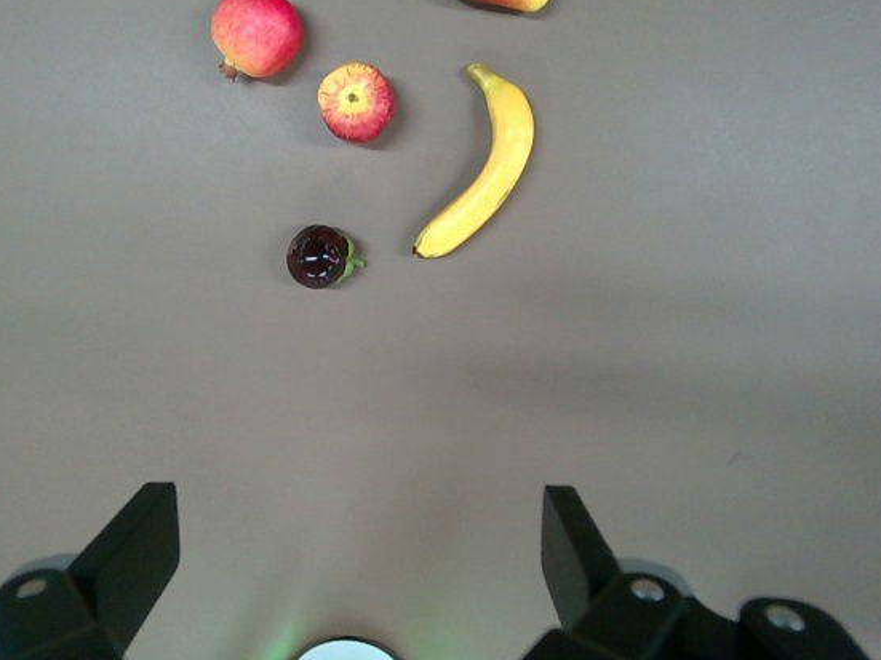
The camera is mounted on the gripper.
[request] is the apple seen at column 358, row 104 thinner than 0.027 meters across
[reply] No.
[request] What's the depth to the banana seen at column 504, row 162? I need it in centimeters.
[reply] 57.7 centimeters.
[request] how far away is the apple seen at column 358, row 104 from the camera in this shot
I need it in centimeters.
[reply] 54.7 centimeters.
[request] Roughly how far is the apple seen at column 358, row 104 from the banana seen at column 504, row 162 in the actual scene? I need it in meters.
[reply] 0.144 meters.
